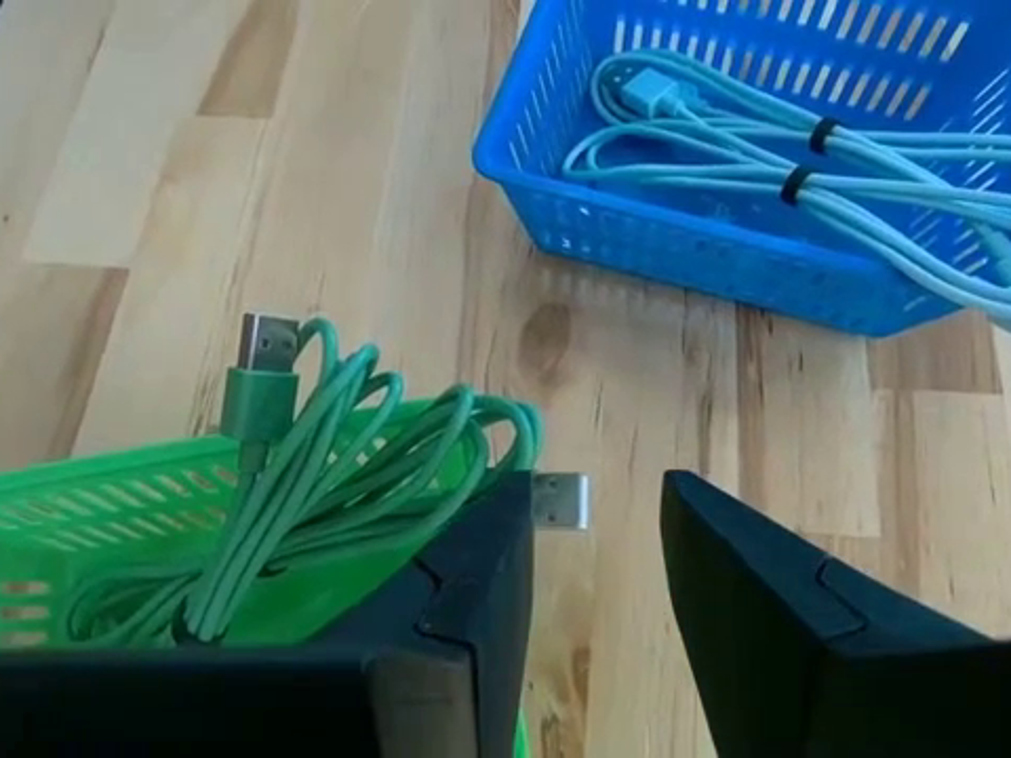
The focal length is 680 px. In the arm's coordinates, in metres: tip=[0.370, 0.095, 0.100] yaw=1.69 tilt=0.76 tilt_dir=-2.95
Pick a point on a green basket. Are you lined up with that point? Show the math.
Green basket: pixel (47, 550)
Where the gripper would land, going straight down: (599, 579)
Error right in the image: about -0.163 m
Error up in the image: about 0.005 m
Image right, in the arm's axes = (cos(yaw), sin(yaw)) = (cos(1.69), sin(1.69)) = (-0.119, 0.993)
Image up, in the arm's axes = (-sin(yaw), cos(yaw)) = (-0.993, -0.119)
Move = error right * image right + error up * image up = -0.163 * (-0.119, 0.993) + 0.005 * (-0.993, -0.119) = (0.014, -0.162) m
Target = tip + move = (0.370, 0.095) + (0.014, -0.162) = (0.384, -0.067) m
Length of the move = sqrt(0.014^2 + (-0.162)^2) = 0.163 m
Lined up (within 0.02 m)? 0.163 >= 0.02, so no
